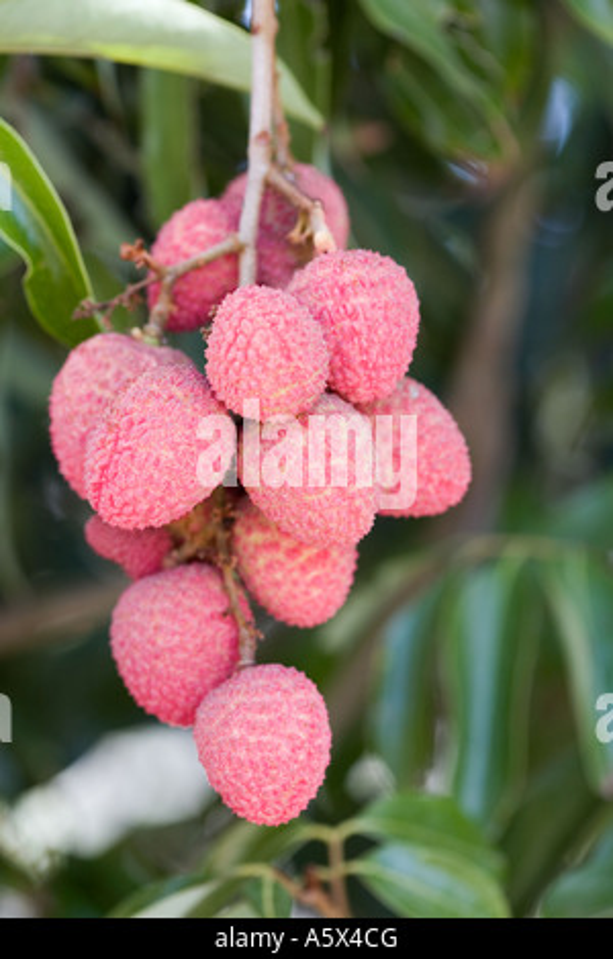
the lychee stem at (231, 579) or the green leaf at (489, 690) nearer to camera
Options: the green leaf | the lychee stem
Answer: the lychee stem
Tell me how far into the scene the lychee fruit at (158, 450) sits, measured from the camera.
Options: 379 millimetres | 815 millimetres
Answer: 379 millimetres
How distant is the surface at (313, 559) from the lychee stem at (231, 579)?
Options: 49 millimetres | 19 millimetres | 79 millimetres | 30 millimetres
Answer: 19 millimetres
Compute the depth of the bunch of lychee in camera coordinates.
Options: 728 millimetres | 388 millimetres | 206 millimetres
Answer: 388 millimetres
